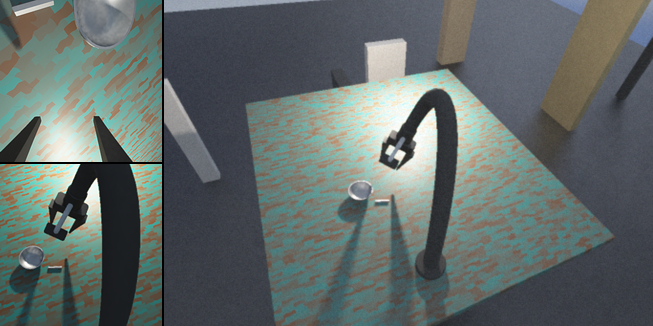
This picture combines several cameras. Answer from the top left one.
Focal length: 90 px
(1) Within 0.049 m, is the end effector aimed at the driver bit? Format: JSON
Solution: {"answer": false}
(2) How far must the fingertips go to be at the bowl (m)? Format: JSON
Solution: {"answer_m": 0.144}
